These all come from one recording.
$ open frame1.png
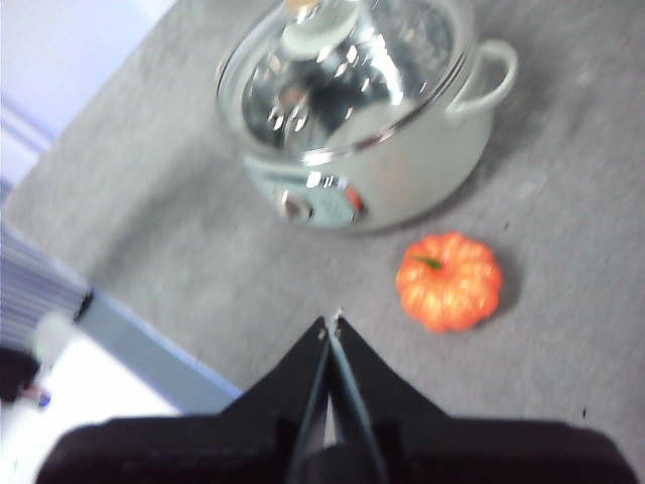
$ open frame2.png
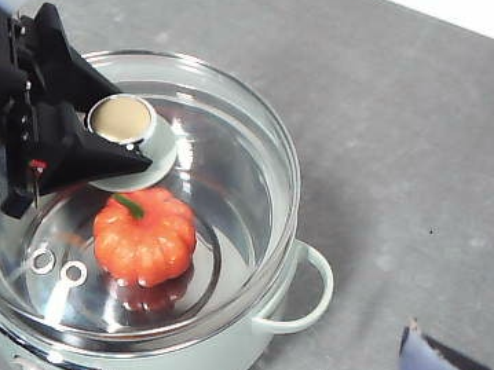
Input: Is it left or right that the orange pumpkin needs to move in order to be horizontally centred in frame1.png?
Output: Left
